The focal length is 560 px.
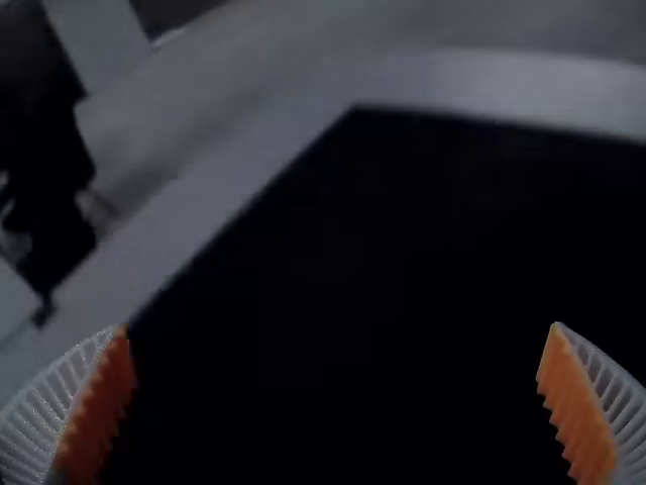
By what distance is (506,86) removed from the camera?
76.4 cm

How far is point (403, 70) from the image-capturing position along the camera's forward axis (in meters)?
0.933

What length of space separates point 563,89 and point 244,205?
48.6cm

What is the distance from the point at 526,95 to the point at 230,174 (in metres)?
0.460

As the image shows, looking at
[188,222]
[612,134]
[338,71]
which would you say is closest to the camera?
[612,134]

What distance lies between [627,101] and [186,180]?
27.44 inches

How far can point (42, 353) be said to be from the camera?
2.103 ft

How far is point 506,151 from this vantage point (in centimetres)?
64.1

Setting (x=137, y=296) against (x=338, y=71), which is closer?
(x=137, y=296)

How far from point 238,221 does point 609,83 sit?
57.0 centimetres

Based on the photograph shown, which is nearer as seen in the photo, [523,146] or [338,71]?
[523,146]

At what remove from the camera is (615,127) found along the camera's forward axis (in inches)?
23.63

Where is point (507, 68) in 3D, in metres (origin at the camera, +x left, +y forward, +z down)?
(-0.285, 0.814, -0.301)

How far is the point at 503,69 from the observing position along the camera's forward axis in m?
0.815

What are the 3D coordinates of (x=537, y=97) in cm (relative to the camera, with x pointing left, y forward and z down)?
(-29.3, 71.1, -22.2)

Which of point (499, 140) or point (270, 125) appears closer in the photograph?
point (499, 140)

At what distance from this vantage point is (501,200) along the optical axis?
0.577 m

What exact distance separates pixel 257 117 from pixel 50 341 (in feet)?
1.789

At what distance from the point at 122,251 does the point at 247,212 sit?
0.686ft

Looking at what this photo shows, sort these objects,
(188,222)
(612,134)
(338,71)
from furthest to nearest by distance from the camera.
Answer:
(338,71)
(188,222)
(612,134)

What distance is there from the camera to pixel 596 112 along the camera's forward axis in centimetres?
63.7

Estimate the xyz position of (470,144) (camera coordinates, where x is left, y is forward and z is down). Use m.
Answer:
(-0.177, 0.676, -0.139)

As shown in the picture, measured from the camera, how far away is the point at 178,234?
0.752 metres
